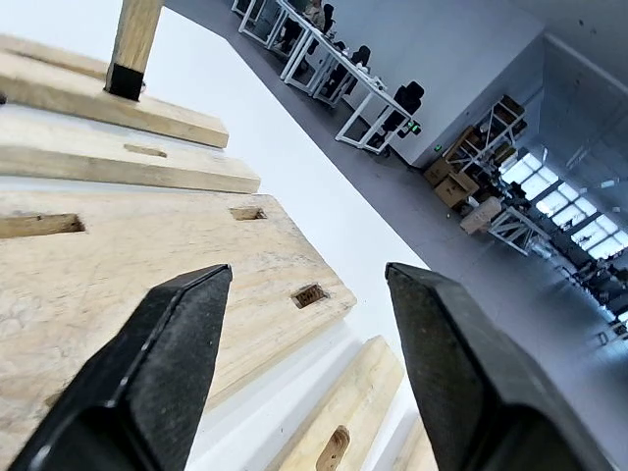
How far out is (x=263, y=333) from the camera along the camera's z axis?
17.9 cm

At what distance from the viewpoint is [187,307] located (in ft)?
0.232

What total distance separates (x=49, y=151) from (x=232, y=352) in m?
0.167

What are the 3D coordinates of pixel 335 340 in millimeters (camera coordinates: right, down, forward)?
(20, 71, 244)

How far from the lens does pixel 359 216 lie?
0.452 m

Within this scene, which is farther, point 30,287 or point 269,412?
point 269,412

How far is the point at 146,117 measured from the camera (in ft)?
0.858

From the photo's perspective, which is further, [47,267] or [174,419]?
[47,267]

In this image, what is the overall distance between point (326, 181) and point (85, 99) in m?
0.308

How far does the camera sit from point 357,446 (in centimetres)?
16.6

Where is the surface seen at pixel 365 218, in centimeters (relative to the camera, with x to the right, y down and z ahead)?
(8.5, -5.7, 46.2)

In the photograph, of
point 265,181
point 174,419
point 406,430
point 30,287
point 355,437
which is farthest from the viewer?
point 265,181

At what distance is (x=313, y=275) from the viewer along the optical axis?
24.7cm

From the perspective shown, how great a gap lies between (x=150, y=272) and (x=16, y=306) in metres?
0.055

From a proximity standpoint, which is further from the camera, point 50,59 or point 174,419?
point 50,59

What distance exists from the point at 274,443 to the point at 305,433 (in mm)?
22

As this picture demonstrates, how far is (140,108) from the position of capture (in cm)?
25.9

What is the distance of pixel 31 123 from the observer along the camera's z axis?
0.192 metres

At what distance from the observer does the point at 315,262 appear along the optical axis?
10.25 inches

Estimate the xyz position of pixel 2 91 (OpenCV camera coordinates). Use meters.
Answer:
(-0.214, -0.114, 0.201)

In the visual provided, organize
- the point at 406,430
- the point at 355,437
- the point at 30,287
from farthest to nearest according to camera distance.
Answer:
1. the point at 406,430
2. the point at 355,437
3. the point at 30,287

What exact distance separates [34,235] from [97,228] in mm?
27

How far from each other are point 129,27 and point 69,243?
0.632 feet
